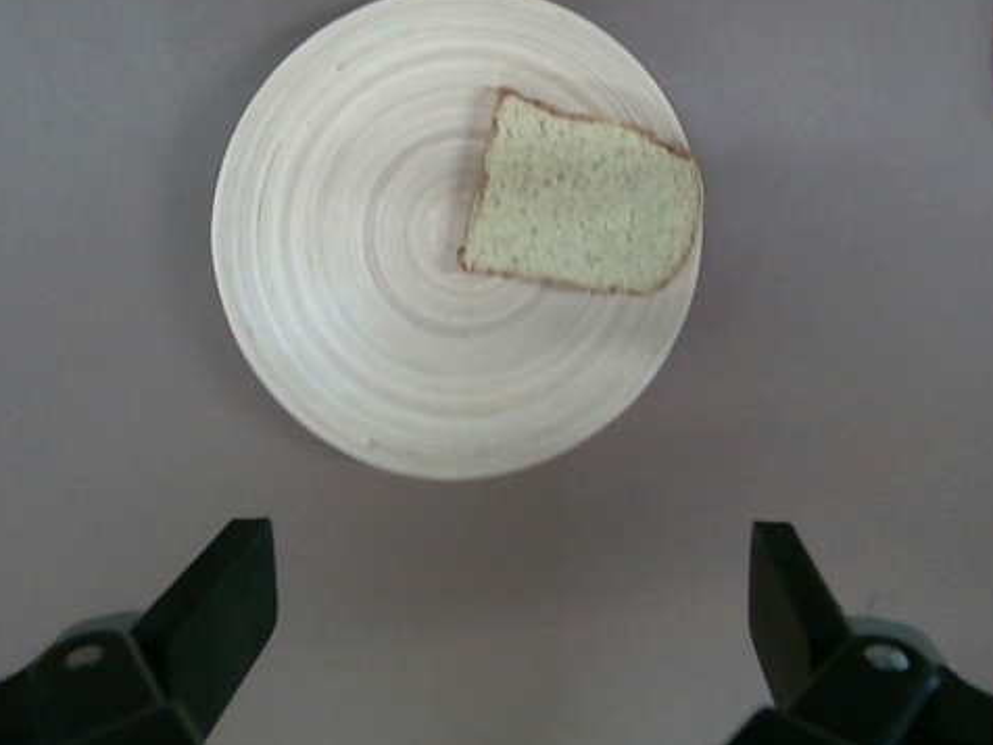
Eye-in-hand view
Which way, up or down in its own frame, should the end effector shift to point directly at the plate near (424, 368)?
In the tool frame, the vertical direction toward the plate near (424, 368) is down.
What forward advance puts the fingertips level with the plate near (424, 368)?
Measured along the approach axis, the fingertips are short of the plate near (424, 368) by 36.4cm.
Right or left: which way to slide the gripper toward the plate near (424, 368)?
For alignment with the plate near (424, 368), the direction of travel is left.
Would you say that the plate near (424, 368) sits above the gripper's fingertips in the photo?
Yes.
